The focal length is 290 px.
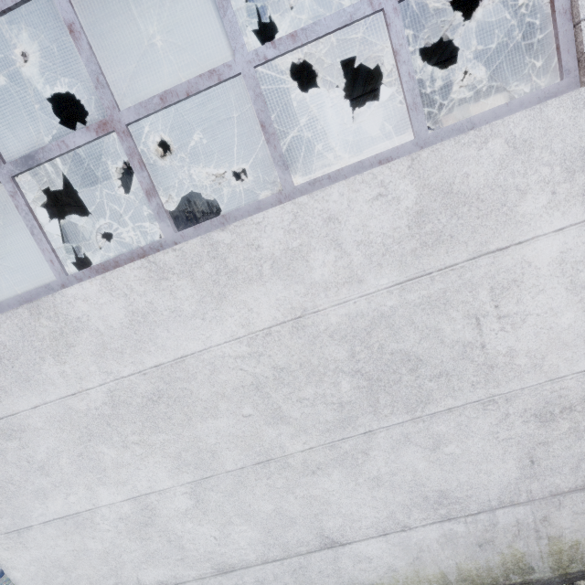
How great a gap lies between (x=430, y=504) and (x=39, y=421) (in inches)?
162

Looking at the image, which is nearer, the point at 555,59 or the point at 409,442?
the point at 555,59

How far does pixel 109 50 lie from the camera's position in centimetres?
474

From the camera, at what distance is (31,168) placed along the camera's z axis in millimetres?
2443

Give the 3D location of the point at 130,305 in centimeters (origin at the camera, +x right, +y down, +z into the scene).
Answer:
(-146, 12, 263)

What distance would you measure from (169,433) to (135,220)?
735cm

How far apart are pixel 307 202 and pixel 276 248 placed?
0.45m

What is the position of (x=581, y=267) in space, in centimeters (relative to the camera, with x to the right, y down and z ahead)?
(238, -21, 241)

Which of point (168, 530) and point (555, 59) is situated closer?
point (555, 59)

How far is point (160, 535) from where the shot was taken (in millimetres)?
3297

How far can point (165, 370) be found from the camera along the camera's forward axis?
278 cm

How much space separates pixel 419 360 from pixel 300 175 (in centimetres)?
1666

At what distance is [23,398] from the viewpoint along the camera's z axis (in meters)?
2.91

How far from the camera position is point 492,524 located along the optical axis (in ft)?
10.2

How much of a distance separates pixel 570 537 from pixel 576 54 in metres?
4.52

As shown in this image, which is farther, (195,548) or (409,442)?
(195,548)

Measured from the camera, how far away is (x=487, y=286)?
2.47 metres

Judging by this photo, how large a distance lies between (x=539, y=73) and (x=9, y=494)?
20080 mm

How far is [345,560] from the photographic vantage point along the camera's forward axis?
330cm

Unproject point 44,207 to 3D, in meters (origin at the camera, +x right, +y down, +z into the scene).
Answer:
(-4.76, -1.62, 5.61)

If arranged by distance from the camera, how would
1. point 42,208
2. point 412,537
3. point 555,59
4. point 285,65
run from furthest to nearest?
point 285,65 > point 42,208 > point 412,537 > point 555,59

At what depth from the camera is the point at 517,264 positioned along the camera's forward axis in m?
2.42

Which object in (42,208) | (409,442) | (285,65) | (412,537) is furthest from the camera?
(285,65)
